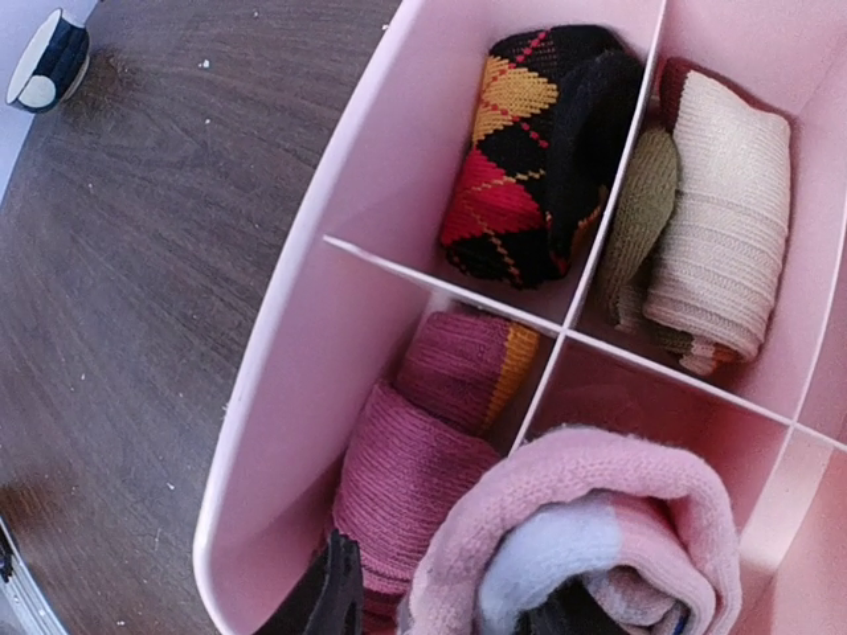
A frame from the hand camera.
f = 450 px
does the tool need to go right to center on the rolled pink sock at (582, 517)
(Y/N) Y
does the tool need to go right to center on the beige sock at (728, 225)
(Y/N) Y
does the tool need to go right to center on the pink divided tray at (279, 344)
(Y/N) N
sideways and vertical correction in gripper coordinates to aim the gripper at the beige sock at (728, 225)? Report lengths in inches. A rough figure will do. right: 3 in, up: 3 in
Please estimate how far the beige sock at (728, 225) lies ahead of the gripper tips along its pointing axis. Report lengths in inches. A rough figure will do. ~2 in
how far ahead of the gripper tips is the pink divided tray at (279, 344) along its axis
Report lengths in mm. ~26 mm
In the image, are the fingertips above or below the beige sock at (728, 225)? below
